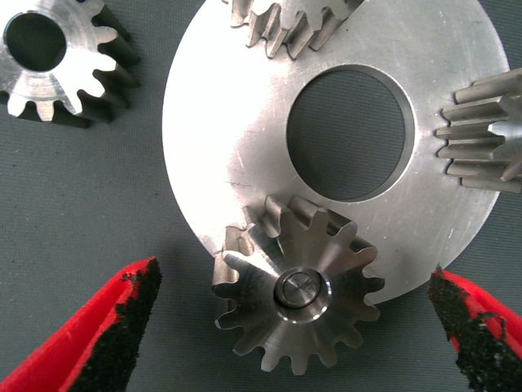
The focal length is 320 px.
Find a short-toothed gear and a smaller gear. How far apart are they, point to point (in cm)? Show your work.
Short-toothed gear: at (297, 299), depth: about 9.5 cm
Smaller gear: at (52, 58), depth: about 9.3 cm
Difference in the image plane: about 10.1 cm
Depth difference = 9.5 - 9.3 = 0.2 cm
Straight-line distance = sqrt(difference in the image plane^2 + depth difference^2) = sqrt(10.1^2 + 0.2^2) = 10.1 cm
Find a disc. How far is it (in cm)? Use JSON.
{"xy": [212, 146], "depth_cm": 11.2}
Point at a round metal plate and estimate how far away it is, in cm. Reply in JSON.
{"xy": [245, 146], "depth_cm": 11.4}
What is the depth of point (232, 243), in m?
0.094
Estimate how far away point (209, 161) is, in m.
0.113
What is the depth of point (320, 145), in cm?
12.7
